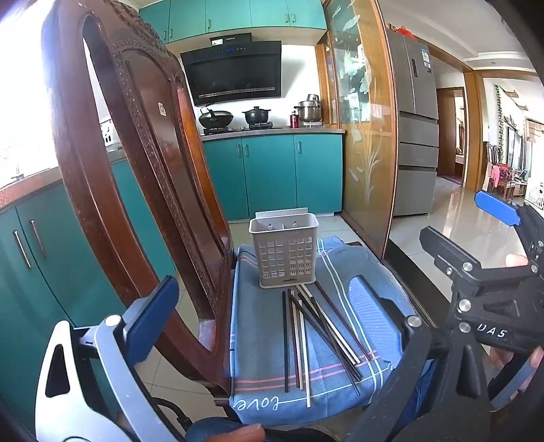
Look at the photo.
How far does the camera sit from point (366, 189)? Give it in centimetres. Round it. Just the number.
132
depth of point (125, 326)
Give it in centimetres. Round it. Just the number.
6
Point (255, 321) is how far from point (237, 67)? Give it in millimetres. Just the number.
1938
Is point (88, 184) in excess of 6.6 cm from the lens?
yes
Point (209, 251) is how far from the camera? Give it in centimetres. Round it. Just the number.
36
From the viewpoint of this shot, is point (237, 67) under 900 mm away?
no
